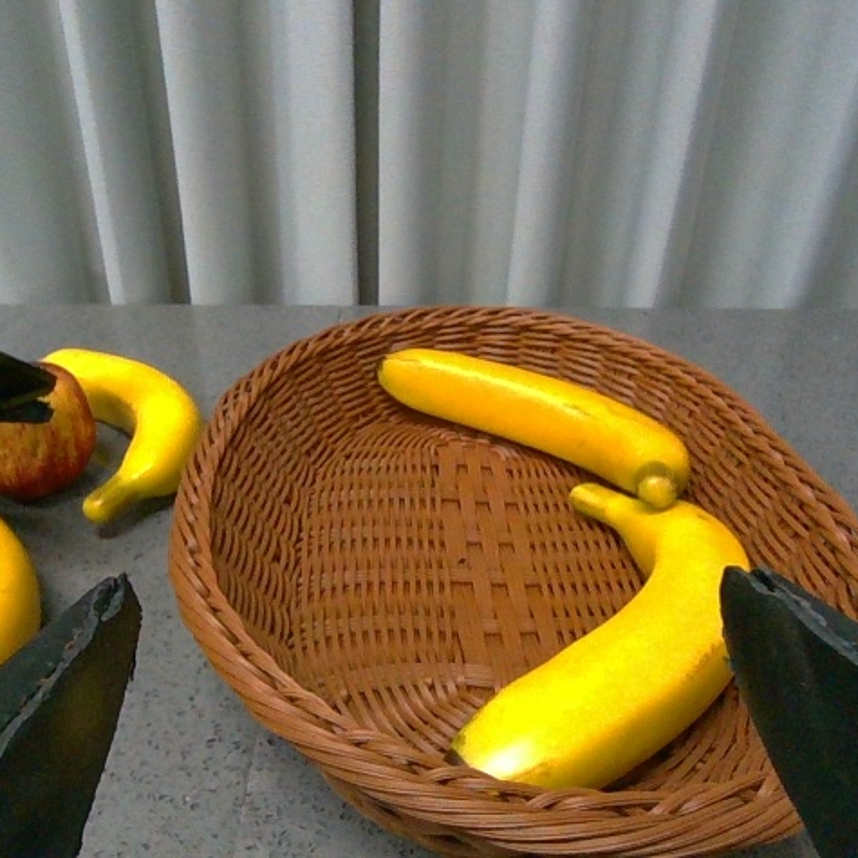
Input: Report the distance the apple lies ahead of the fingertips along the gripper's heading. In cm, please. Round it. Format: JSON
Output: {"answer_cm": 24}
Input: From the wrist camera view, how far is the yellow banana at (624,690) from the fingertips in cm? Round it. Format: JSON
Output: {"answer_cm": 15}
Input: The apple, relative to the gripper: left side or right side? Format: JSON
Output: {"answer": "left"}
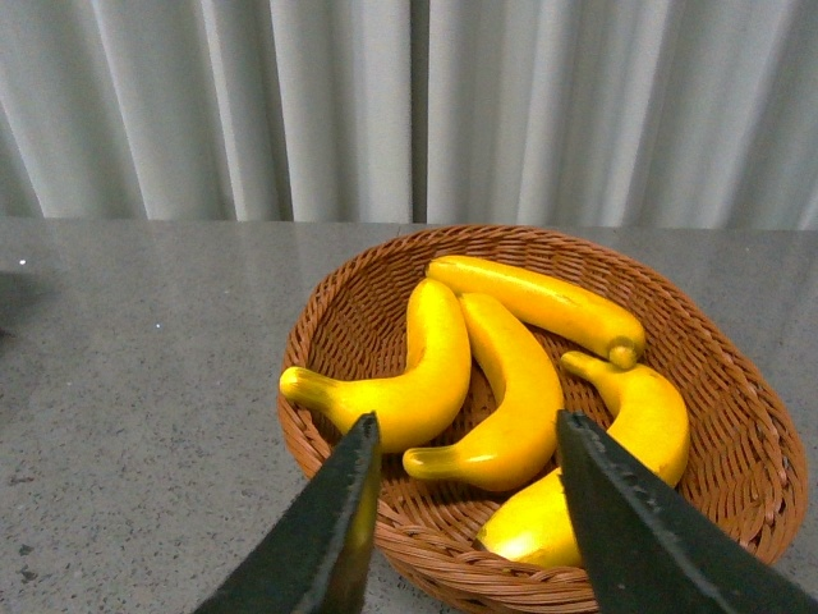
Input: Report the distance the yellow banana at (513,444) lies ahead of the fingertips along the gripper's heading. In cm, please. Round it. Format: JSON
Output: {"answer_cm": 11}
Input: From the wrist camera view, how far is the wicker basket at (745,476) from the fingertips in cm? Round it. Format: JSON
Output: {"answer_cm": 20}
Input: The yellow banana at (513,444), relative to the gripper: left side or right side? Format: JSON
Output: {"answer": "right"}
